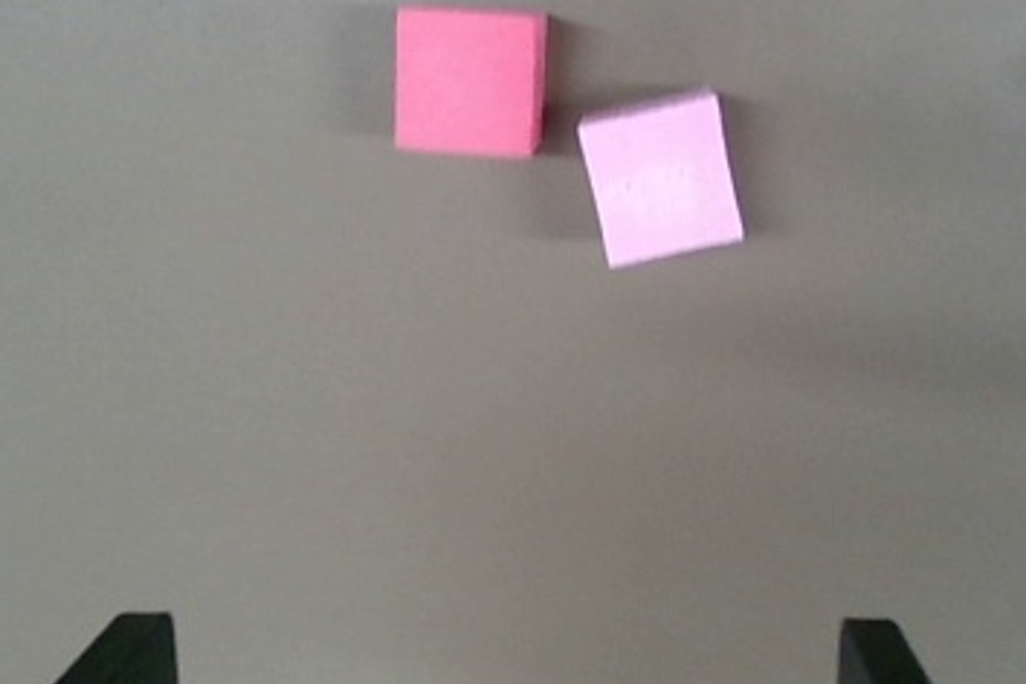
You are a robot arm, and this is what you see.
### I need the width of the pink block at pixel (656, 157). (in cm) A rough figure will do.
Approximately 6cm.

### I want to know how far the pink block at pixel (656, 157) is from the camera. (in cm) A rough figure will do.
About 48cm from the camera.

